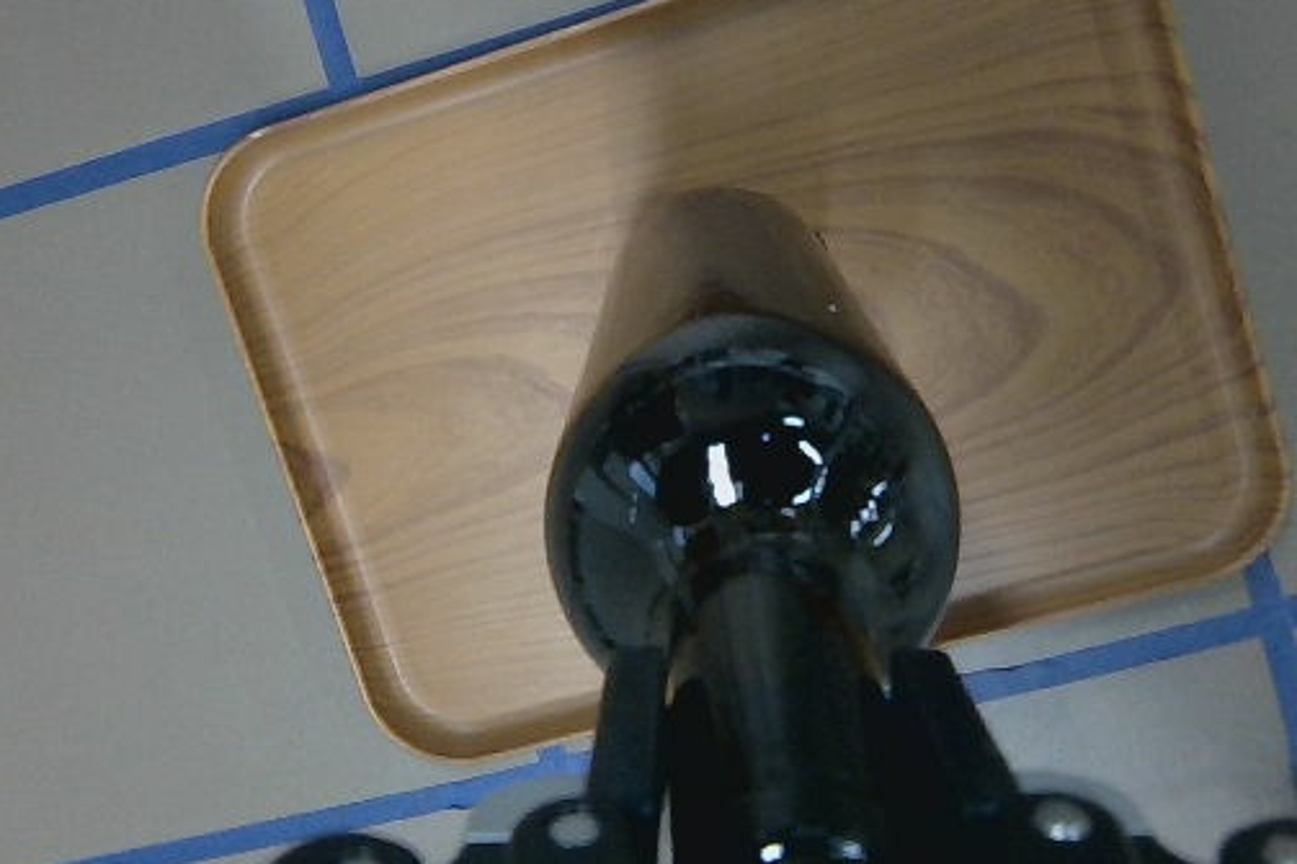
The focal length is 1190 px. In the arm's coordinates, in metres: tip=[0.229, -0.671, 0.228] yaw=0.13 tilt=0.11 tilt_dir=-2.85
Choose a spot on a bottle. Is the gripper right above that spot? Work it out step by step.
Bottle: at (756, 488)
Where the gripper would land: (800, 384)
Error right in the image ≈ -0.004 m
Error up in the image ≈ 0.023 m, ignoring height (the point only appears below the landing spot because of the viewpoint)
Image right, in the arm's axes = (cos(yaw), sin(yaw)) = (cos(0.13), sin(0.13)) = (0.992, 0.130)
Image up, in the arm's axes = (-sin(yaw), cos(yaw)) = (-0.130, 0.992)
Move = error right · image right + error up · image up = -0.004 · (0.992, 0.130) + 0.023 · (-0.130, 0.992) = (-0.007, 0.022) m
Goal = tip + move = (0.229, -0.671) + (-0.007, 0.022) = (0.222, -0.649) m
Length of the move = √((-0.007)² + 0.022²) = 0.023 m
Lined up (within 0.02 m)? 0.023 ≥ 0.02, so no
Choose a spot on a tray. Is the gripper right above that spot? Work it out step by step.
Tray: at (986, 189)
Where the gripper would land: (800, 384)
Error right in the image ≈ 0.058 m
Error up in the image ≈ 0.063 m
Image right, in the arm's axes = (cos(yaw), sin(yaw)) = (cos(0.13), sin(0.13)) = (0.992, 0.130)
Image up, in the arm's axes = (-sin(yaw), cos(yaw)) = (-0.130, 0.992)
Move = error right · image right + error up · image up = 0.058 · (0.992, 0.130) + 0.063 · (-0.130, 0.992) = (0.049, 0.070) m
Goal = tip + move = (0.229, -0.671) + (0.049, 0.070) = (0.278, -0.601) m
Length of the move = √(0.049² + 0.070²) = 0.085 m
Lined up (within 0.02 m)? 0.085 ≥ 0.02, so no
